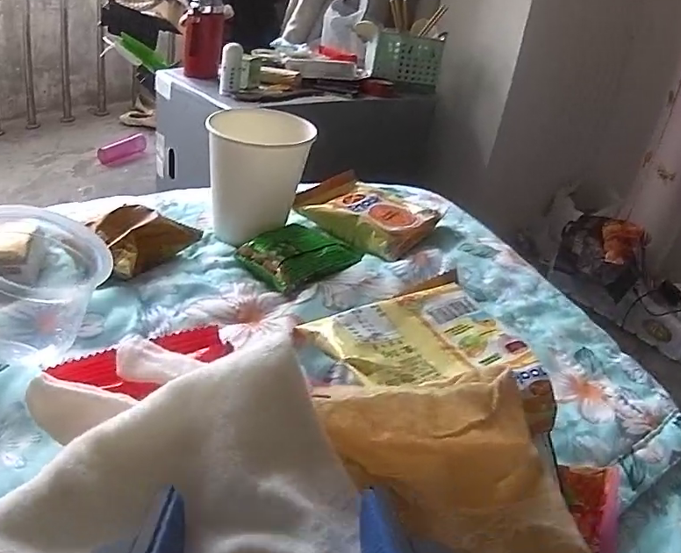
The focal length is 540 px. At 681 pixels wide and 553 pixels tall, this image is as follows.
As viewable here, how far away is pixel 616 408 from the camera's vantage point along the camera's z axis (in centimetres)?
29.3

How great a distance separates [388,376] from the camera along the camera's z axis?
0.21m

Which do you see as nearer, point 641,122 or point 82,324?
point 82,324

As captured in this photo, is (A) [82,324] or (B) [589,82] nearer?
(A) [82,324]

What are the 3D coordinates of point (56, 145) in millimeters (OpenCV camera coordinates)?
(-1007, -517, 1738)

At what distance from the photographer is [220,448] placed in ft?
0.36

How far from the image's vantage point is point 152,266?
330 millimetres

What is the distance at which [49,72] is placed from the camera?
183.7 centimetres

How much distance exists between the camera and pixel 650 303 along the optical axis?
1.30 m

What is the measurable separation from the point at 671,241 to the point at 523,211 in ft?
1.55

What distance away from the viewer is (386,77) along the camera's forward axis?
4.004ft

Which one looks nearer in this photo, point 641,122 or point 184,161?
point 184,161

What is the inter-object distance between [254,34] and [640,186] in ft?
3.73

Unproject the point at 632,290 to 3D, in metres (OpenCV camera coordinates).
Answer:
(0.788, 0.009, 1.306)

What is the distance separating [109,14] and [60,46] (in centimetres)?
51.7

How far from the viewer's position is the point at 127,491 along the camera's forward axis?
0.334ft

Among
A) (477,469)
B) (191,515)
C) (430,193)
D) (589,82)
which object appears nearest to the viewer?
(191,515)

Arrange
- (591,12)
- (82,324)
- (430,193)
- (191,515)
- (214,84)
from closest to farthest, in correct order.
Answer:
(191,515) < (82,324) < (430,193) < (214,84) < (591,12)

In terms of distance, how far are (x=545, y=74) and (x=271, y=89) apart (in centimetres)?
72.1

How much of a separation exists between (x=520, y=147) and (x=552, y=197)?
0.31m

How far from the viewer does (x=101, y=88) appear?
2.01 metres

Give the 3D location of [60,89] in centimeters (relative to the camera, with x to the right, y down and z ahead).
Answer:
(-109.9, -81.4, 190.5)

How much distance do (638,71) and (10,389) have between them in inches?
72.05
